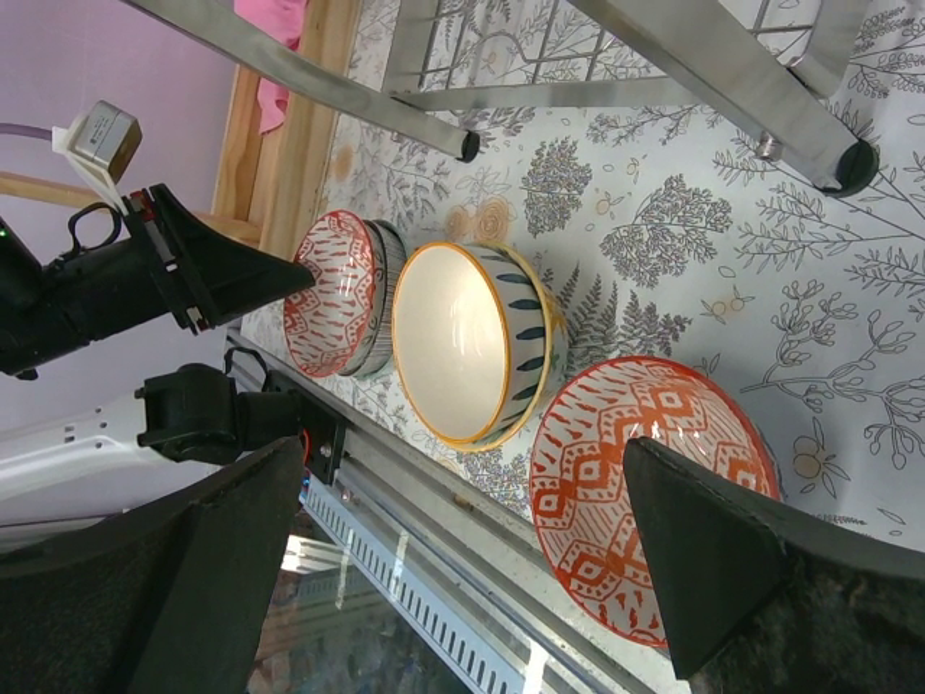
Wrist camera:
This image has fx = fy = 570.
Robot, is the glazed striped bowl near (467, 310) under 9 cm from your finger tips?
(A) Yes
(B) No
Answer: B
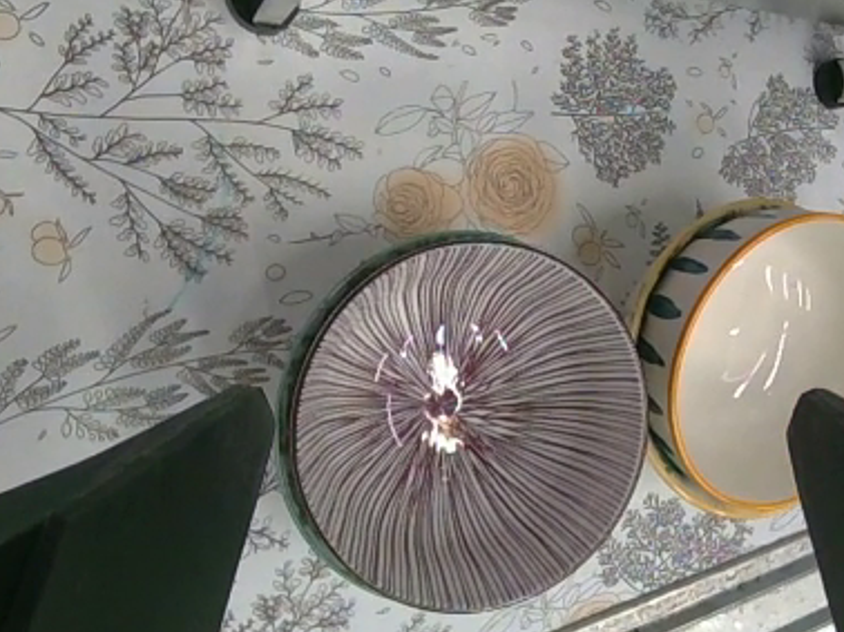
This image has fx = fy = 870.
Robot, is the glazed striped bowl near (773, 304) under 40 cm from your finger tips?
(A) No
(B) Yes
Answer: B
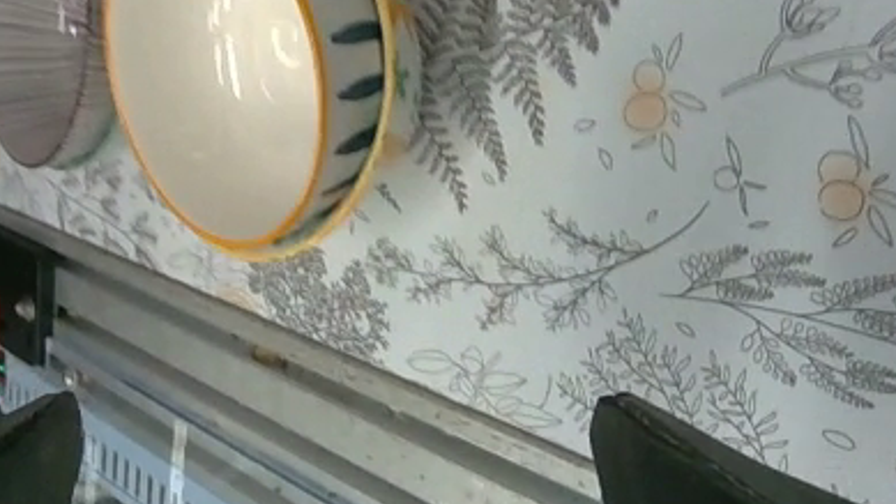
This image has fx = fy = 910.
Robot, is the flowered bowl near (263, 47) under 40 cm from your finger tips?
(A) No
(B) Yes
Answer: B
